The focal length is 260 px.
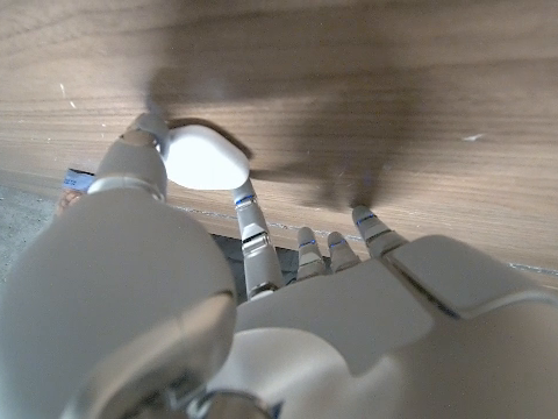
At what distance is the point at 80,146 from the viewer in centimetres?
21.2

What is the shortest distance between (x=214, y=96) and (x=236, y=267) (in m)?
0.57

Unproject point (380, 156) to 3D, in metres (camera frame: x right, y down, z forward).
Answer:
(0.048, -0.023, 0.123)

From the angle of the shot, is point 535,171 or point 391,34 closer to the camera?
point 391,34

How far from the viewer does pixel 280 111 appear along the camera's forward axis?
106 millimetres

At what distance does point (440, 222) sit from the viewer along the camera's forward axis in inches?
7.55

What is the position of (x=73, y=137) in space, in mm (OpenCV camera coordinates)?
(-155, -50, 195)

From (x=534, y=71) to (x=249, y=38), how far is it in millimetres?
76

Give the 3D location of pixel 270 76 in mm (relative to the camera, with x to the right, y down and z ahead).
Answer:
(-3, -42, 89)

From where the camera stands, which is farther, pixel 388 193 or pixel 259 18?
pixel 388 193

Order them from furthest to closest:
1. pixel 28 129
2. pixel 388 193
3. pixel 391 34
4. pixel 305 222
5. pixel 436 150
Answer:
pixel 305 222
pixel 28 129
pixel 388 193
pixel 436 150
pixel 391 34

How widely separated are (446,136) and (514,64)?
0.108 ft

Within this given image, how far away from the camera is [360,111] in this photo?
0.10 metres

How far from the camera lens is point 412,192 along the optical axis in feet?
0.50

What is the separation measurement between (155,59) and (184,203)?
0.27m

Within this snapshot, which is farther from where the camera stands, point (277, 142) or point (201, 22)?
point (277, 142)

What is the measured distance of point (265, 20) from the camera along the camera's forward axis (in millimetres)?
70

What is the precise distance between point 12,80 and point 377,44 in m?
0.18

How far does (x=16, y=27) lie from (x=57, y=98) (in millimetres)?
52

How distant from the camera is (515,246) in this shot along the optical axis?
207 mm

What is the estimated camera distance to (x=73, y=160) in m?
0.26

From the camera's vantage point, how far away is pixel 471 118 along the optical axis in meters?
0.09

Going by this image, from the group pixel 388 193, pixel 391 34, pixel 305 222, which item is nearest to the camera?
pixel 391 34
